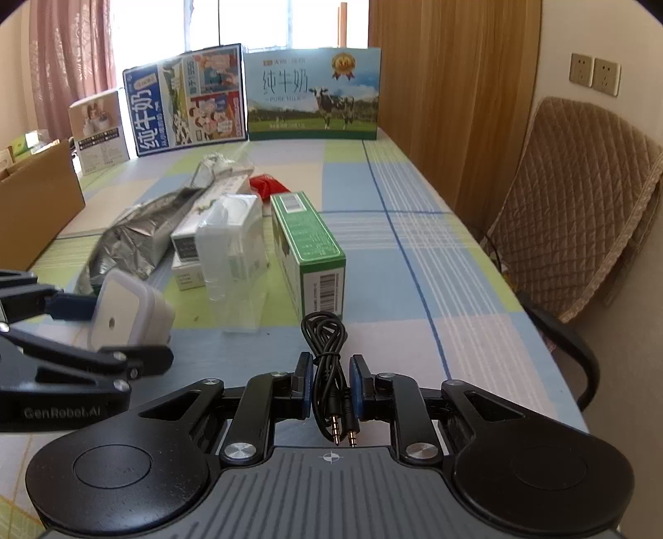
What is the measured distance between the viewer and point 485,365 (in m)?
0.19

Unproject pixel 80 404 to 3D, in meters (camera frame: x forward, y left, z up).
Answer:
(0.079, 0.091, -0.043)

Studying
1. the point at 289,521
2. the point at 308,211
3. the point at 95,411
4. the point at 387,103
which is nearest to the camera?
the point at 289,521

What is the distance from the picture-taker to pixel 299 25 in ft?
7.20

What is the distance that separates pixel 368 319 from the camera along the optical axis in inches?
8.96

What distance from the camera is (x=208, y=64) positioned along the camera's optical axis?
0.47 meters

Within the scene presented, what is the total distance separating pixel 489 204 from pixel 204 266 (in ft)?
3.08

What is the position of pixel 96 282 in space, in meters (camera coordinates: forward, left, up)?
(0.192, 0.184, 0.003)

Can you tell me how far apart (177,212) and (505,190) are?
931 mm

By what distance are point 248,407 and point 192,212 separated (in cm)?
23.0

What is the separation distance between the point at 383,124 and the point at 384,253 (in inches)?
22.07

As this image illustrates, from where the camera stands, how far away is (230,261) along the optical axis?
0.17m

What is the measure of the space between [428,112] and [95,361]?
826 millimetres

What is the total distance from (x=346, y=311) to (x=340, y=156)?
14.61 inches

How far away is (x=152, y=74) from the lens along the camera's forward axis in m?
0.46

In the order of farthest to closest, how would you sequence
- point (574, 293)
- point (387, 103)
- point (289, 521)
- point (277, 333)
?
point (387, 103) → point (574, 293) → point (277, 333) → point (289, 521)

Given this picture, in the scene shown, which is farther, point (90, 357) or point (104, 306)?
point (104, 306)

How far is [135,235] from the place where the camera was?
0.815 feet

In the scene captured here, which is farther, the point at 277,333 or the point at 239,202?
the point at 277,333

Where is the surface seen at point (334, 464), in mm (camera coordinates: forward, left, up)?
(53, -1, -35)

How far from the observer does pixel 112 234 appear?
0.726 feet

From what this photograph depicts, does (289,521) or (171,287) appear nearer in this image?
(289,521)

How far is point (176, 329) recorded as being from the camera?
21.5cm
